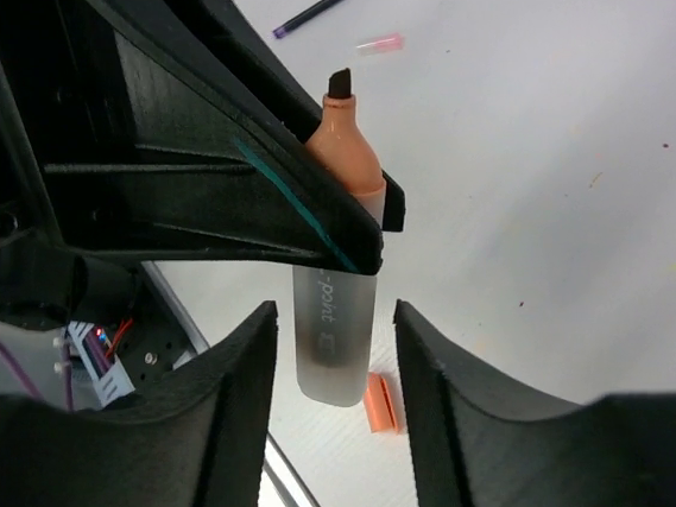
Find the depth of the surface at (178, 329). about 42.8 centimeters
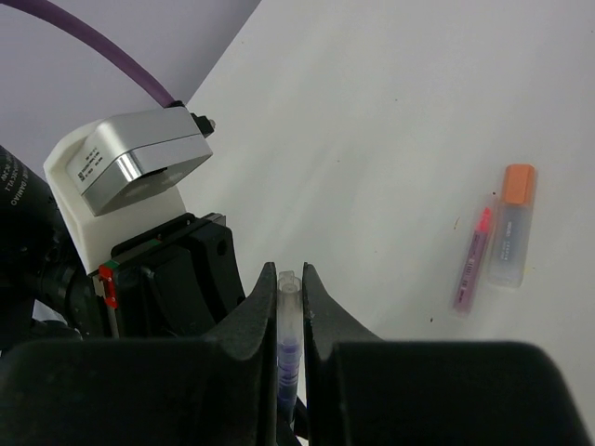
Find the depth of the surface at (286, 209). about 45.4 centimeters
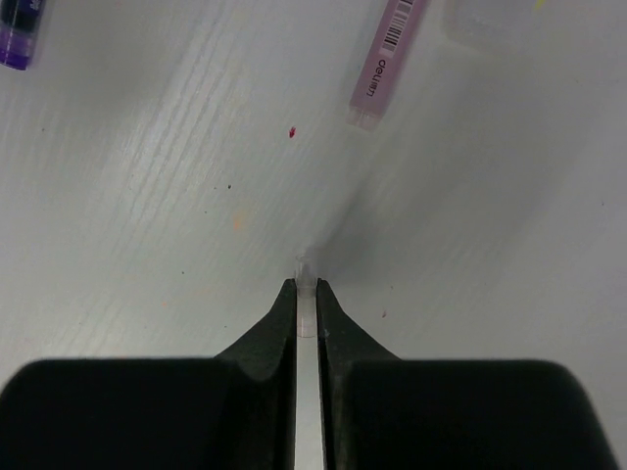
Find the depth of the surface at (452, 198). about 14.4 centimeters
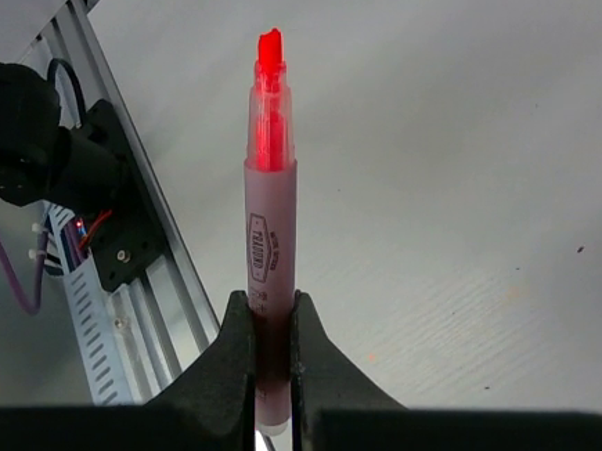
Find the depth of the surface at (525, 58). about 31.9 centimeters
